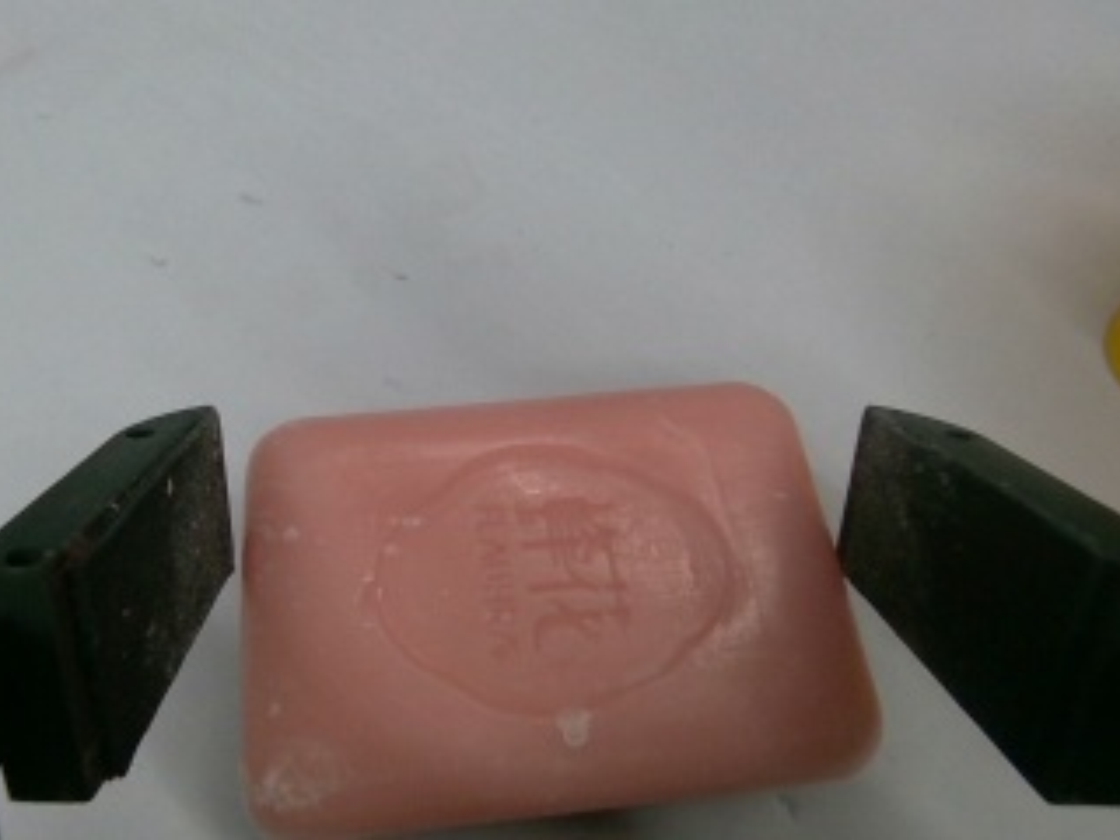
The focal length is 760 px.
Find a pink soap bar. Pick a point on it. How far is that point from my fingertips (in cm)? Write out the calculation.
Where the fingertips would meet: at (531, 464), depth ≈ 11.2 cm
Pink soap bar: at (551, 638), depth ≈ 8.9 cm
Forward = object depth - fingertip depth = 8.9 - 11.2 = -2.3 cm
Right of the fingertips ≈ 0.1 cm
Down from the fingertips ≈ 1.9 cm
Distance = √(forward² + right² + down²) = √((-2.3)² + 0.1² + 1.9²) = 3.0 cm
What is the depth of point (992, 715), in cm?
7.3
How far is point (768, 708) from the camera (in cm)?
8.8
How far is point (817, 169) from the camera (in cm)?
16.0
